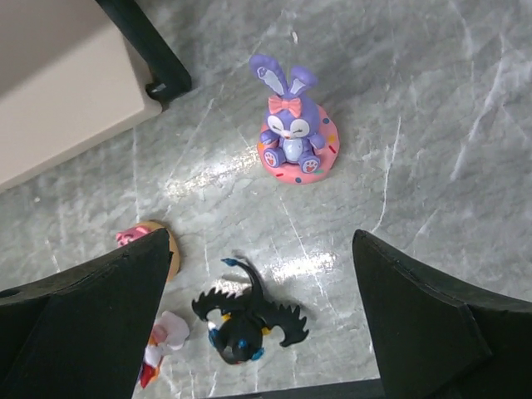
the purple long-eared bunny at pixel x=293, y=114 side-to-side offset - Right: 1.7 centimetres
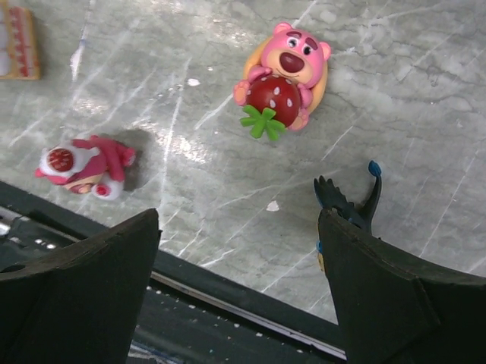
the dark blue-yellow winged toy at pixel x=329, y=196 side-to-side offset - Right: 5.8 centimetres
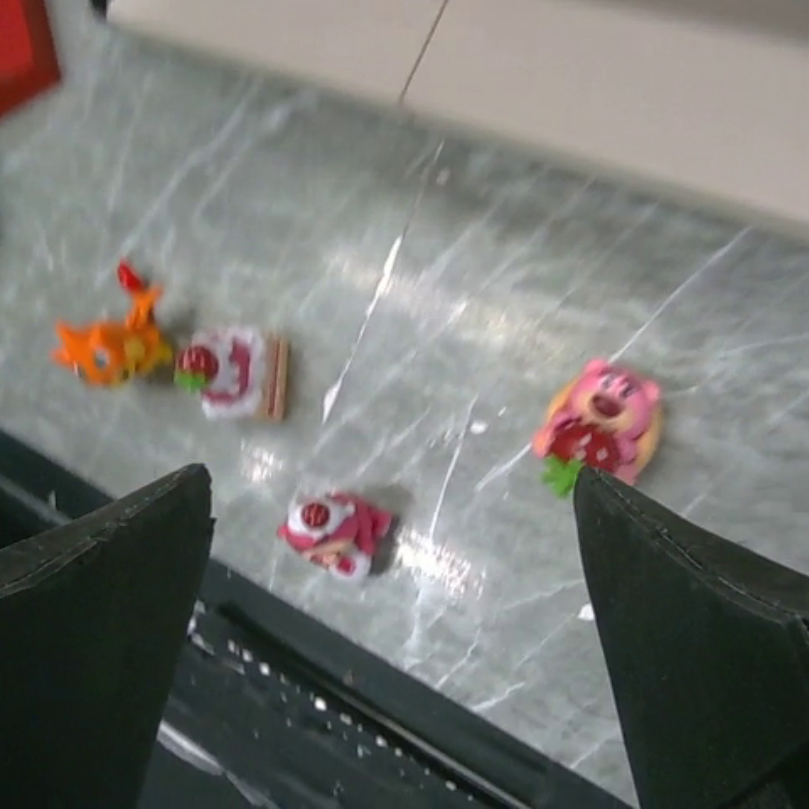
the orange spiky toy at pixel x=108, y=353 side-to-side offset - Left: 16.7 centimetres
